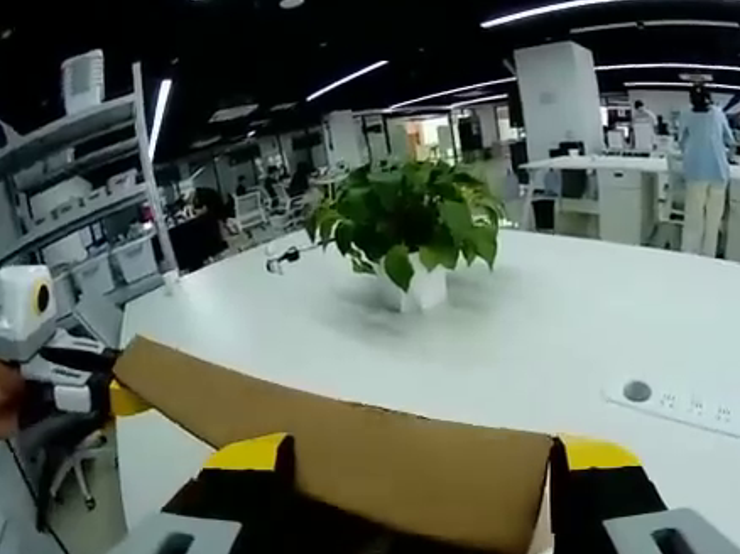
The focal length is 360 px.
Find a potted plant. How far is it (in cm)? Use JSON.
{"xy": [406, 222], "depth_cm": 58.6}
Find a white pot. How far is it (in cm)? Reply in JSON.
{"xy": [428, 291], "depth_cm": 69.6}
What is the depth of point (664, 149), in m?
3.55
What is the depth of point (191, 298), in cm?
105.4
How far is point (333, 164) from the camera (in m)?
5.67
